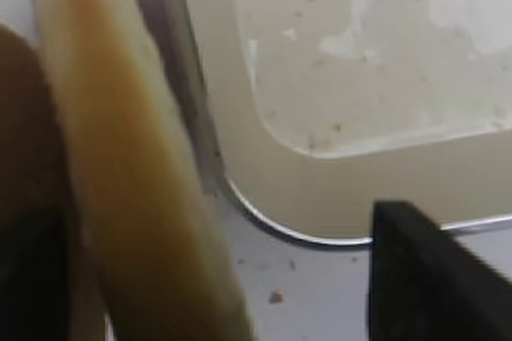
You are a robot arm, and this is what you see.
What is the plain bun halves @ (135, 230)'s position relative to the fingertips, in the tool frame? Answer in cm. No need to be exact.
Left by 1 cm, up by 2 cm, back by 2 cm

